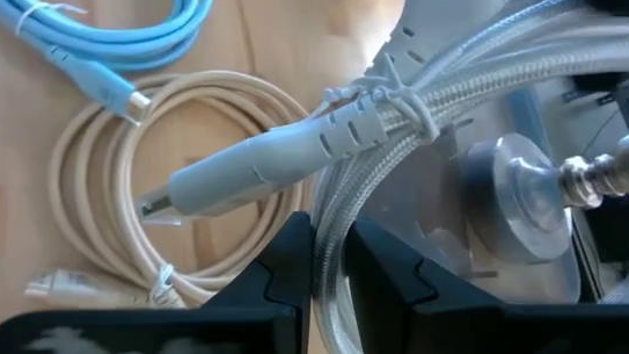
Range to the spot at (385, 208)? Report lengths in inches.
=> Close to 11.9 in.
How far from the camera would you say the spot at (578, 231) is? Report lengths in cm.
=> 43.6 cm from the camera.
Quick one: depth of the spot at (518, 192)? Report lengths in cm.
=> 34.7 cm or so.
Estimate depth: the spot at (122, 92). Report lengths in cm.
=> The spot at (122, 92) sits about 18.8 cm away.
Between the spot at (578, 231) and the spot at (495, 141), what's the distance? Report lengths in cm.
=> They're about 17.1 cm apart.
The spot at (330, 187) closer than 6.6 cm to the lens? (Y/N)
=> N
